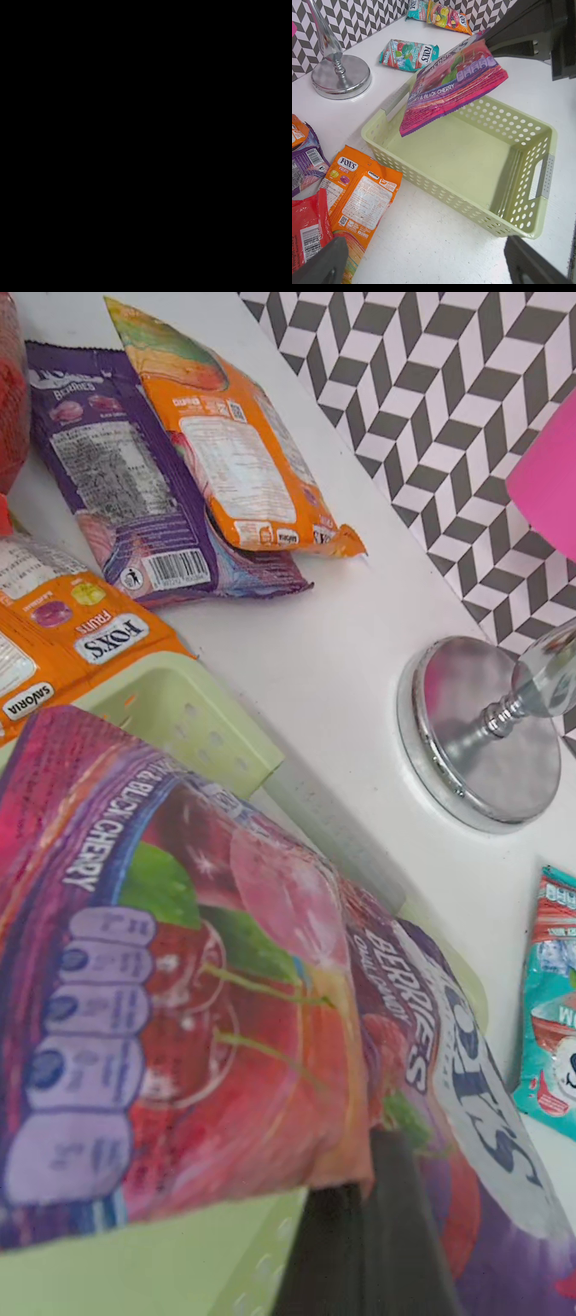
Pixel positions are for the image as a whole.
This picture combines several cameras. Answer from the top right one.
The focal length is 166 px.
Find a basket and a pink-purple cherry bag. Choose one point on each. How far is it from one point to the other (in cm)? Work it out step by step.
Basket: at (449, 192), depth ≈ 24.5 cm
Pink-purple cherry bag: at (452, 83), depth ≈ 20.2 cm
Difference in the image plane ≈ 13.4 cm
Depth difference = 24.5 - 20.2 = 4.3 cm
Total distance = sqrt(difference in the image plane^2 + depth difference^2) = sqrt(13.4^2 + 4.3^2) = 14.1 cm
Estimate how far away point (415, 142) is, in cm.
35.3
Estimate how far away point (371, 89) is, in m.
0.44
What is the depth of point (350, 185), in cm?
28.6
